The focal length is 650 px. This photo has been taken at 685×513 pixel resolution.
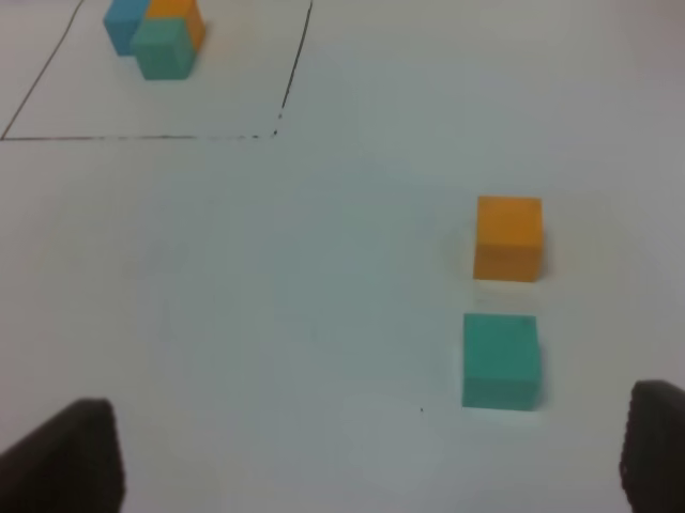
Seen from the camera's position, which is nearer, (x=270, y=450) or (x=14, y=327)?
(x=270, y=450)

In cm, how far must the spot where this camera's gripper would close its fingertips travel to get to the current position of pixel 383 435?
26.3

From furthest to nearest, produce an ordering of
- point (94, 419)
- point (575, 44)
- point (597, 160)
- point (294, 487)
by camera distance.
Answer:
point (575, 44)
point (597, 160)
point (294, 487)
point (94, 419)

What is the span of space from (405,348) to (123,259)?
0.707 feet

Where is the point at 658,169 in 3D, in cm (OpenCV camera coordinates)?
(23.1, -6.5, 48.6)

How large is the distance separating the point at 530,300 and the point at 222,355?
0.659 ft

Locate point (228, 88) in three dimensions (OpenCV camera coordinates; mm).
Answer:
(-106, -154, 594)

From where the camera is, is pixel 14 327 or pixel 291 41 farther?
pixel 291 41

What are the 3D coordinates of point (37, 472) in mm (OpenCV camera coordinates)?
(-43, 30, 92)

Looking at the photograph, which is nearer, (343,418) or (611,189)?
(343,418)

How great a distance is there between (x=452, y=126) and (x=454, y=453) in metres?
0.278

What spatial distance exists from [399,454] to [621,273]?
7.56 inches

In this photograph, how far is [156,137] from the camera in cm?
55.8

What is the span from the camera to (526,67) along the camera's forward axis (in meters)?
0.576

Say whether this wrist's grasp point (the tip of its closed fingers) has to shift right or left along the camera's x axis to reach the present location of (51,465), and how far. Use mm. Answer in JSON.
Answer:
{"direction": "left", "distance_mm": 45}

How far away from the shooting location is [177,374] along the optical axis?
16.11 inches

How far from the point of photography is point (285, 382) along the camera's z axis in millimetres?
399

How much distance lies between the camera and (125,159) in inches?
21.34

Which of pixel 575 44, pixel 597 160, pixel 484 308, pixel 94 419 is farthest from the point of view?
pixel 575 44

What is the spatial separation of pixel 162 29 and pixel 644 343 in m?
0.470

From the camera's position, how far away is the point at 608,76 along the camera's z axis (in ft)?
1.833

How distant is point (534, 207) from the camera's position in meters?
0.422

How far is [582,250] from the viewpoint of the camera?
44.4 centimetres

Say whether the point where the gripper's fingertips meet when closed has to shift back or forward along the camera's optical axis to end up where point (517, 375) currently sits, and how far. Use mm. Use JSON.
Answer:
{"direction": "forward", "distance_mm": 232}

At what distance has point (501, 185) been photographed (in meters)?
0.490

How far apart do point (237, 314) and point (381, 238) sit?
0.378ft

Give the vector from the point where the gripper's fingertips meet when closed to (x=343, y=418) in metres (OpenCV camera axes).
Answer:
(-0.004, 0.064, 0.261)
